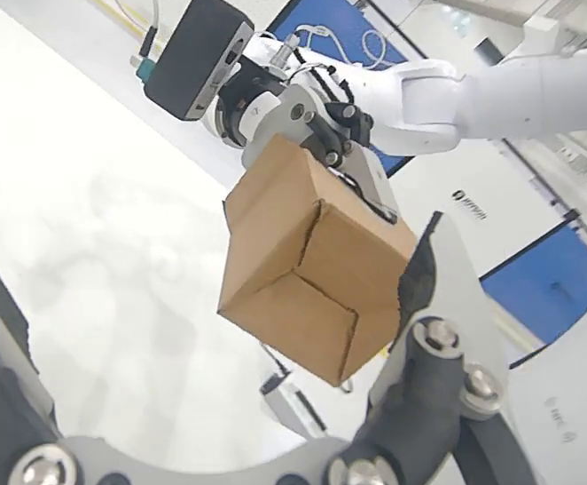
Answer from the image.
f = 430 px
Work out how far the point at (199, 54) is from the camera's viewpoint. In metres, please. No need to be exact.
About 0.21 m.
Find the real distance, not the image one, between the point at (74, 410) and the point at (199, 54). In metres, please. No need to be exact.
About 0.28 m.
Between the point at (190, 288) and the point at (496, 25), what's the distance in metres? No need to be exact.
About 6.99 m.
Range to the point at (496, 25) in metres? No need to be exact.
About 6.08 m.
For this image, is the point at (74, 410) less than 0.16 m away from the camera? (Y/N)
N.
If I'm looking through this camera, how far away is the point at (547, 377) in metres? No need to be exact.
About 0.43 m.
How far do you reckon the point at (255, 75) is from the point at (166, 282) in metres? No need to be exact.
About 0.28 m.
How far is the point at (166, 282) from me, looking through this camera in metres? No need to be exact.
About 0.49 m.
